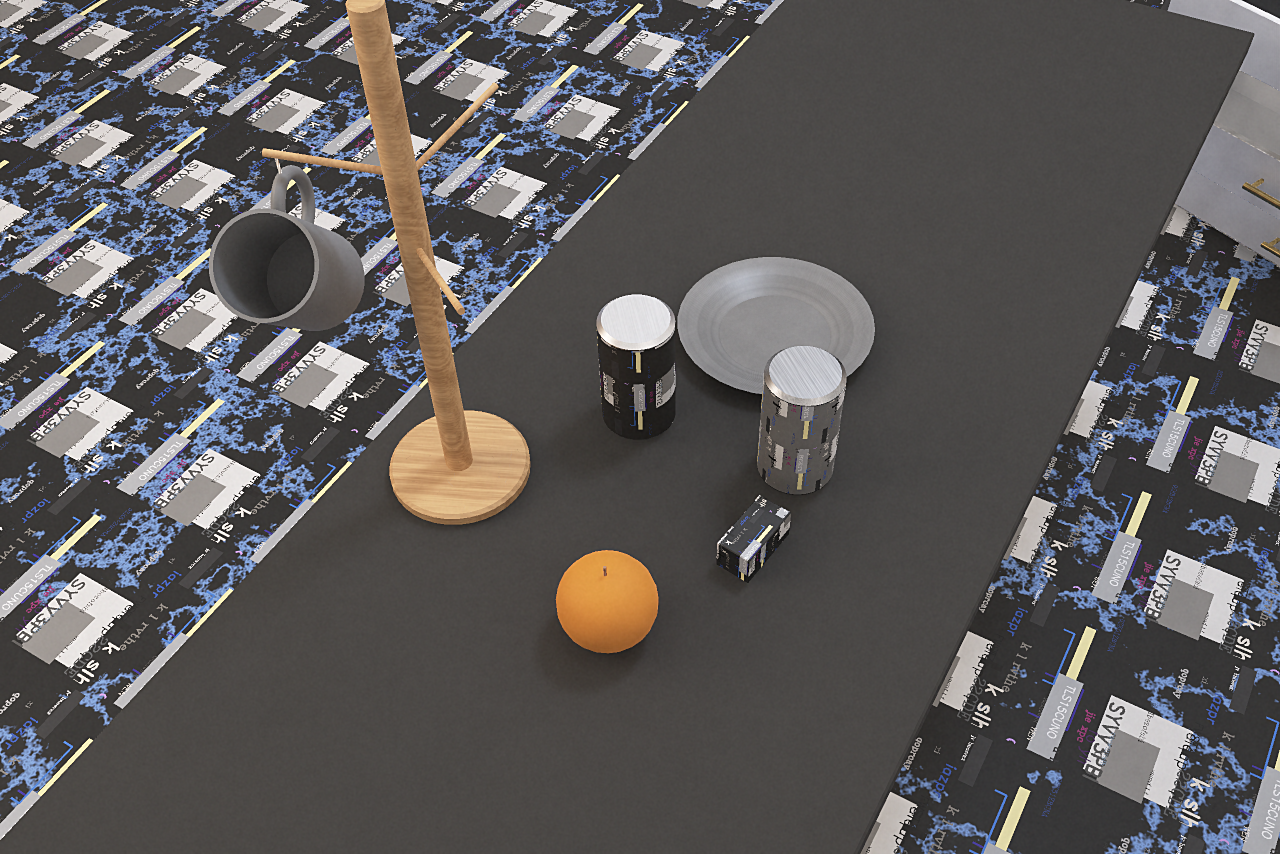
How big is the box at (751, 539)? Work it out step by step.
Actual size ≈ 6.7 cm
Endpoints: (727, 570), (779, 507)
Size in pixels = √((779 - 727)² + (570 - 507)²) = 82 px
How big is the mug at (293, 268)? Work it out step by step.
Actual size ≈ 10.8 cm
Endpoints: (239, 214), (345, 319)
Size in pixels = √((345 - 239)² + (319 - 214)²) = 149 px
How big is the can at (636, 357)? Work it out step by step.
Actual size ≈ 13.0 cm
Endpoints: (634, 295), (639, 439)
Size in pixels = √((639 - 634)² + (439 - 295)²) = 144 px
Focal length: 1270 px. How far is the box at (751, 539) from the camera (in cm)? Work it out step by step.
Distance from the camera = focal length × actual size / size in pixels = 1270 × 6.7 / 82 = 103.8 cm
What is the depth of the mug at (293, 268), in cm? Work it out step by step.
Distance from the camera = focal length × actual size / size in pixels = 1270 × 10.8 / 149 = 92.1 cm
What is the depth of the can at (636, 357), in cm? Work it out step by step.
Distance from the camera = focal length × actual size / size in pixels = 1270 × 13.0 / 144 = 114.7 cm
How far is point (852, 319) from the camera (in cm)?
120.8
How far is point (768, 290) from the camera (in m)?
1.247
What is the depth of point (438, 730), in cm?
95.2
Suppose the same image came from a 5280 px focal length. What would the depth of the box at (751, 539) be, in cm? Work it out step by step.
Distance from the camera = focal length × actual size / size in pixels = 5280 × 6.7 / 82 = 431.4 cm
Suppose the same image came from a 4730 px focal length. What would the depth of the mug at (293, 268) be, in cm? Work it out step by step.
Distance from the camera = focal length × actual size / size in pixels = 4730 × 10.8 / 149 = 342.8 cm
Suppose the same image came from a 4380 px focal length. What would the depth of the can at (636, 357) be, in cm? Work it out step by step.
Distance from the camera = focal length × actual size / size in pixels = 4380 × 13.0 / 144 = 395.4 cm
